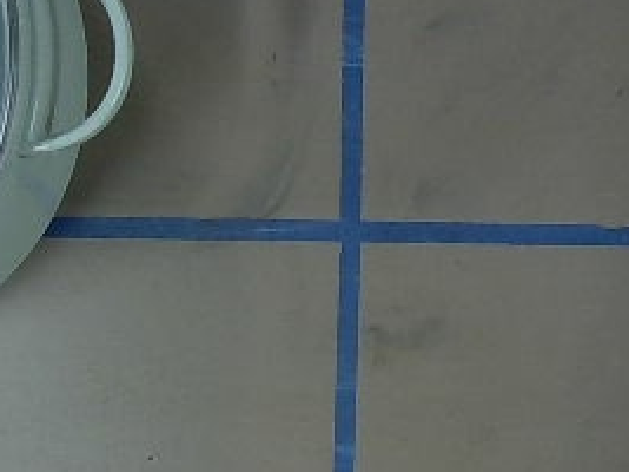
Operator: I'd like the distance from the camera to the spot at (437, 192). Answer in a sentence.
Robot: From where the picture was taken, the spot at (437, 192) is about 50.9 centimeters away.
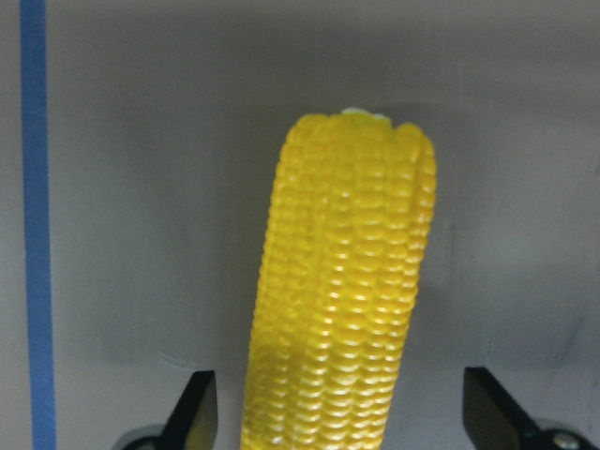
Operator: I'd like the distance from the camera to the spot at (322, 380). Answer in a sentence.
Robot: From where the picture was taken, the spot at (322, 380) is about 12.5 centimeters away.
